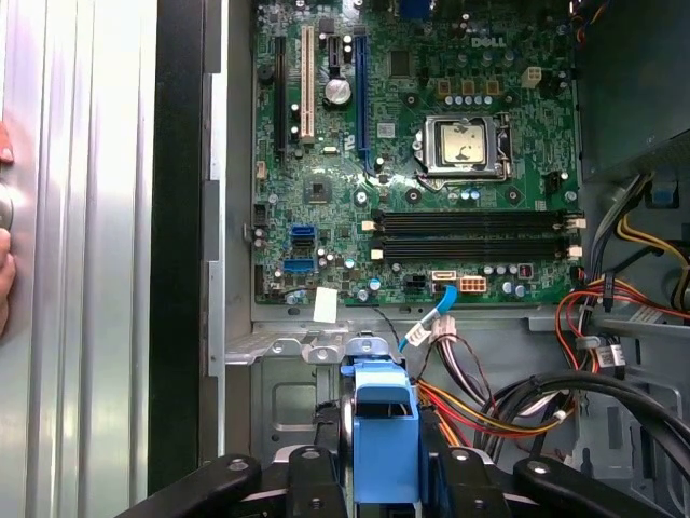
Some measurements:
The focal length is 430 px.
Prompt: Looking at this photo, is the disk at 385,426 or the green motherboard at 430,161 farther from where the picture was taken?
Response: green motherboard

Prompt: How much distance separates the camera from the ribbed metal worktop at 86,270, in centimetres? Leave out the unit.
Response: 34.1

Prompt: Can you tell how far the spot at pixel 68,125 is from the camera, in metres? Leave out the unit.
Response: 0.350

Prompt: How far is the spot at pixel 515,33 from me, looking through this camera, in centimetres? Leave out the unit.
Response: 33.4

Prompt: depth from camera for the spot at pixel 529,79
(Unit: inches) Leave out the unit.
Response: 12.6

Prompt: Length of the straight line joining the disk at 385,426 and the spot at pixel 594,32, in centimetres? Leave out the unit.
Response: 33.7

